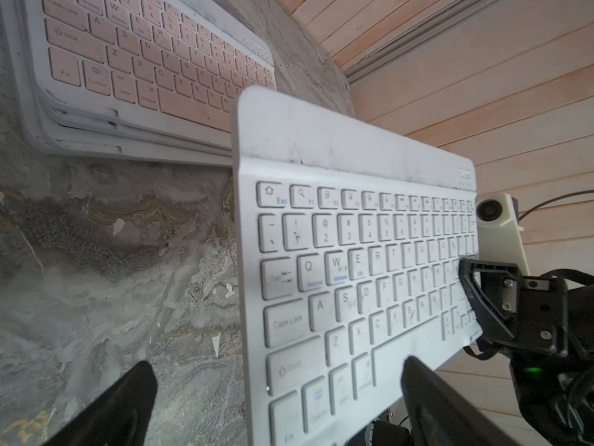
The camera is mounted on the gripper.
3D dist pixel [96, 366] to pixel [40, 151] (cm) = 13.5
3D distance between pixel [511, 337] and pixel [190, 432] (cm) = 27.5
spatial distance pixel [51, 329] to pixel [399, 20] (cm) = 80.4
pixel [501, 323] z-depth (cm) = 22.3
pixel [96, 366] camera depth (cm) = 15.1
